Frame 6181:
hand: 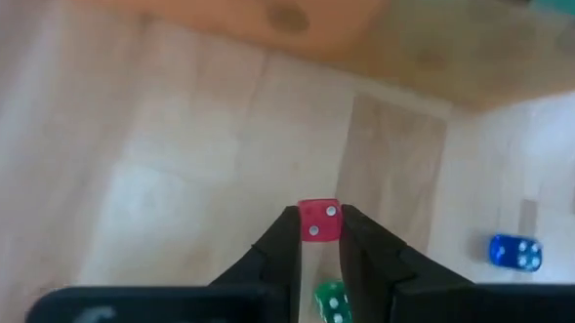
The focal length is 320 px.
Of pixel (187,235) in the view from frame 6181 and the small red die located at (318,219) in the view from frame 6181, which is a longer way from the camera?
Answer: Pixel (187,235) in the view from frame 6181
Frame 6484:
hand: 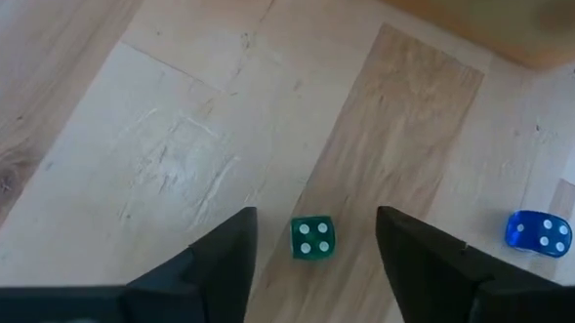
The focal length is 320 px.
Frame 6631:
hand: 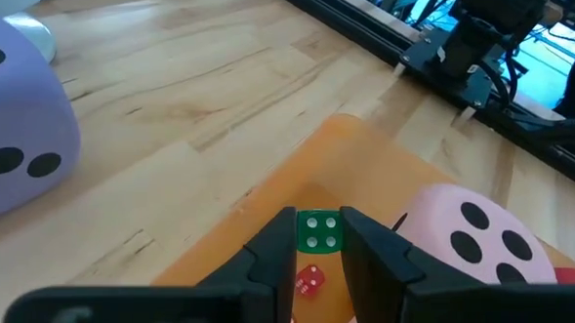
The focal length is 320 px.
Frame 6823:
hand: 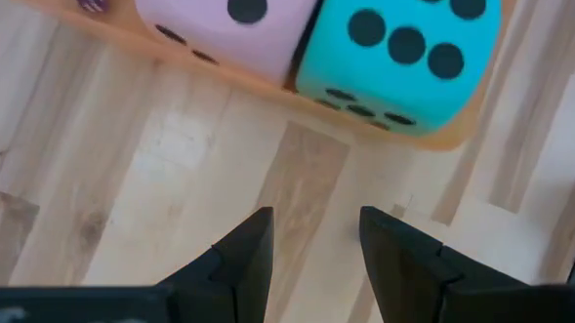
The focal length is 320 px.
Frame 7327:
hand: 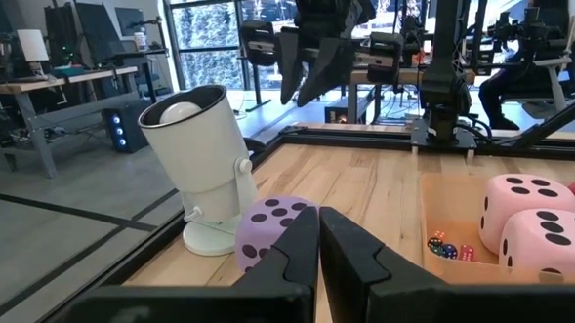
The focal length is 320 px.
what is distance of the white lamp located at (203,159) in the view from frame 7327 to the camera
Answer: 0.35 m
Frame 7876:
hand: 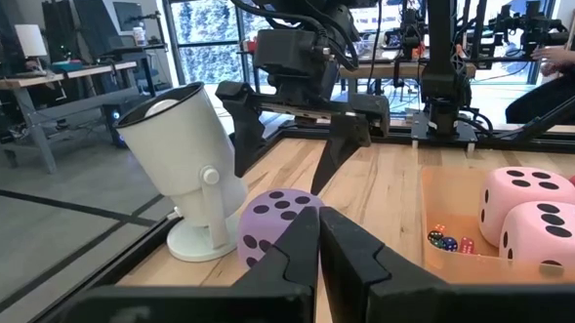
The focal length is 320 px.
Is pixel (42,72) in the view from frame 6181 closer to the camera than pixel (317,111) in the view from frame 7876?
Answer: Yes
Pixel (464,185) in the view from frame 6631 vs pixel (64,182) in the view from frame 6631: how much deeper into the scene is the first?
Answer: 0.12 m
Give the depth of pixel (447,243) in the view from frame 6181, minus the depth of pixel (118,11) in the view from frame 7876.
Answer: -3.48 m
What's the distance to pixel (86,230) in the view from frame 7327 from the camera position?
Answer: 2.05 m
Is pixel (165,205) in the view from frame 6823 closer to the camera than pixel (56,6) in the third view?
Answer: Yes
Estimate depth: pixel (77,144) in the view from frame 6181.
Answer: 0.12 m
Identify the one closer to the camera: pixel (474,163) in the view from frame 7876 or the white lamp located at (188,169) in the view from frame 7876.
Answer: The white lamp located at (188,169) in the view from frame 7876
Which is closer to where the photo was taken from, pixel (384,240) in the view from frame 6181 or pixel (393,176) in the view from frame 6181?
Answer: Pixel (384,240) in the view from frame 6181
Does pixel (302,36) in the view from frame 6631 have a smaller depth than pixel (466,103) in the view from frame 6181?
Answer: No
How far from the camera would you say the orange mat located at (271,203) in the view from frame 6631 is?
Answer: 0.24 m
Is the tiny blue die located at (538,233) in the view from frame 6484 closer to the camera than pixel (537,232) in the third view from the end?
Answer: Yes
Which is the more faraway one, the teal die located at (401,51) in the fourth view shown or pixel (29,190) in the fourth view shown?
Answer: Pixel (29,190) in the fourth view shown
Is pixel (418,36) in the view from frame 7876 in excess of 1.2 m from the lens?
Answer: Yes
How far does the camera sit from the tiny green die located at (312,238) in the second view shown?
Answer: 0.10 m
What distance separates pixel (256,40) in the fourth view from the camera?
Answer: 0.14 m
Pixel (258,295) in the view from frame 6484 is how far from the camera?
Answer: 0.11 m
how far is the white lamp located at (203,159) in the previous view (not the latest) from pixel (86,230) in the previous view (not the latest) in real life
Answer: 2.13 m
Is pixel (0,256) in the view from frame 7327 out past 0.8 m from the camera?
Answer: Yes
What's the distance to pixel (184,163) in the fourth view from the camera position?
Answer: 0.21 m
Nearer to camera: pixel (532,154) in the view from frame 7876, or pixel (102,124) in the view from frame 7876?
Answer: Pixel (532,154) in the view from frame 7876
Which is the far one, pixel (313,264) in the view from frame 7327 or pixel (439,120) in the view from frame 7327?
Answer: Pixel (439,120) in the view from frame 7327
